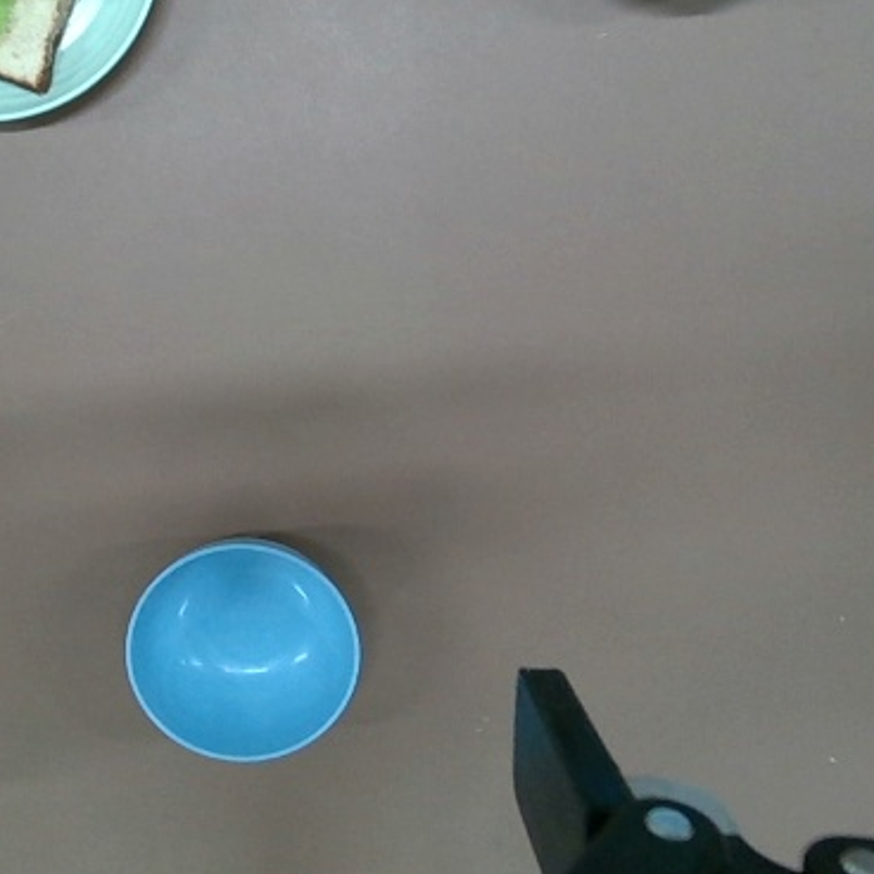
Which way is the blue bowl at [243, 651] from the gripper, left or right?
Left, I think.
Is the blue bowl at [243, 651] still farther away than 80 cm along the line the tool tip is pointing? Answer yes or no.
no
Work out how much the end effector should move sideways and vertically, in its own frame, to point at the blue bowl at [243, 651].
The gripper should go 3.0 cm left and 16.7 cm down.
